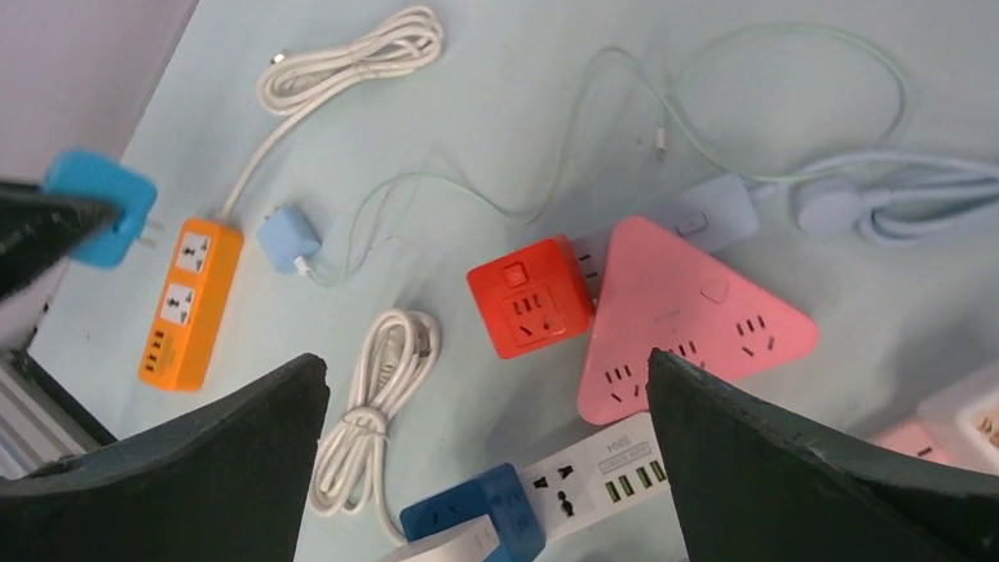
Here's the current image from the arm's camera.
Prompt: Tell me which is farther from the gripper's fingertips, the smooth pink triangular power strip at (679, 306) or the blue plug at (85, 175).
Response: blue plug

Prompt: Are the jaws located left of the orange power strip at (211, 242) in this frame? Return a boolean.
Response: false

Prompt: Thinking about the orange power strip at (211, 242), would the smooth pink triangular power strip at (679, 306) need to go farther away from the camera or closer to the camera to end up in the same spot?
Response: farther

